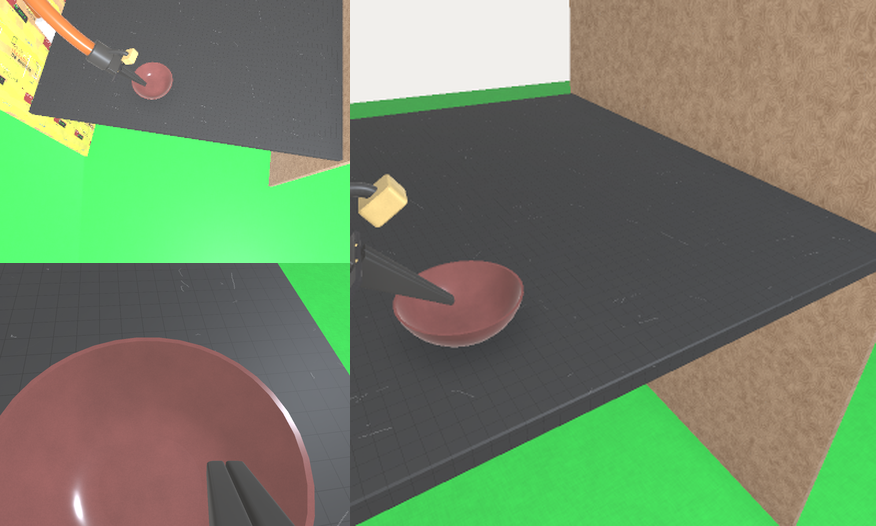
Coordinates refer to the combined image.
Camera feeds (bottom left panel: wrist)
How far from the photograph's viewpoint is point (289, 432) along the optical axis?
13.5 centimetres

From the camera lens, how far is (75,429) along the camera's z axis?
0.159 metres

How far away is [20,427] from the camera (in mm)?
134

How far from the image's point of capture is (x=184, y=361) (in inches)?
6.59

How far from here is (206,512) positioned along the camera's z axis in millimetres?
150

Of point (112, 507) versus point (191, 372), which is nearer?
point (112, 507)

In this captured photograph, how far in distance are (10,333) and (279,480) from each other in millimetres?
220

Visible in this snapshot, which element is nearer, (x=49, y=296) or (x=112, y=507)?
(x=112, y=507)

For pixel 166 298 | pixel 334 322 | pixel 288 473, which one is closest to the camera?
pixel 288 473

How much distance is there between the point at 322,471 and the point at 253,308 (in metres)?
0.157

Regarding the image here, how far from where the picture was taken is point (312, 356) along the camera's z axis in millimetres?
231

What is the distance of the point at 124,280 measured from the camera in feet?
0.889

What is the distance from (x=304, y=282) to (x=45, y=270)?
1.934 meters

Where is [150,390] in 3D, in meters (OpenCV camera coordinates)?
(-0.016, -0.003, 0.176)

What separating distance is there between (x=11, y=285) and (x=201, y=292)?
6.95 inches

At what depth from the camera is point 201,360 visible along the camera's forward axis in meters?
0.164

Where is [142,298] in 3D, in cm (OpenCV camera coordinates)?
(-3.0, -8.9, 25.7)
